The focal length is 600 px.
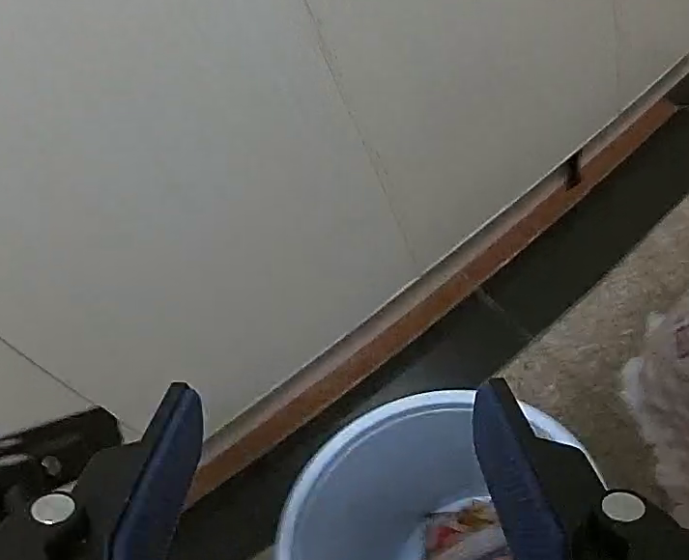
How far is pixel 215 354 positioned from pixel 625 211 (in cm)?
59.2

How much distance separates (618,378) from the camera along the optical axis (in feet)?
2.18

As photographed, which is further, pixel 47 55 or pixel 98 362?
pixel 98 362

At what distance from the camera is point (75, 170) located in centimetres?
41.7

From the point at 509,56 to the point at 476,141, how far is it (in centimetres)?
10.5

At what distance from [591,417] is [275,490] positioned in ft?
1.33

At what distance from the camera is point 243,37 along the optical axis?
42.6 cm

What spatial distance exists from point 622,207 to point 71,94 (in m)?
0.73

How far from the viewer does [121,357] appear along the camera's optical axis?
561mm

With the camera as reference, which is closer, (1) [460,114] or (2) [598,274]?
(1) [460,114]

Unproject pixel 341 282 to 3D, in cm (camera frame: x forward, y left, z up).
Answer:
(67.2, 0.3, -0.3)

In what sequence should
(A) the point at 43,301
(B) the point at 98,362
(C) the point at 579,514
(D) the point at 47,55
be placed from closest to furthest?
(C) the point at 579,514, (D) the point at 47,55, (A) the point at 43,301, (B) the point at 98,362

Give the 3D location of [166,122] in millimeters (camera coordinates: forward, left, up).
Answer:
(437, 138, 122)

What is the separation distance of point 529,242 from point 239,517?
1.793ft

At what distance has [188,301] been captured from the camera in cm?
56.6

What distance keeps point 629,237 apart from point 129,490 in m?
0.81

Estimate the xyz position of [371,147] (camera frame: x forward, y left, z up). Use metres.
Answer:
(0.570, -0.026, 0.129)

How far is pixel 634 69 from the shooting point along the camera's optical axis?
74.1 cm

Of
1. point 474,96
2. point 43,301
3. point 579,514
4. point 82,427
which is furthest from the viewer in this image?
point 474,96

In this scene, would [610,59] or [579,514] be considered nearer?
[579,514]

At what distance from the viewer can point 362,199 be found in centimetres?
60.7

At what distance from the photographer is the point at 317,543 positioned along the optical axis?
46.9 cm

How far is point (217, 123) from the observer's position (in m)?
0.46
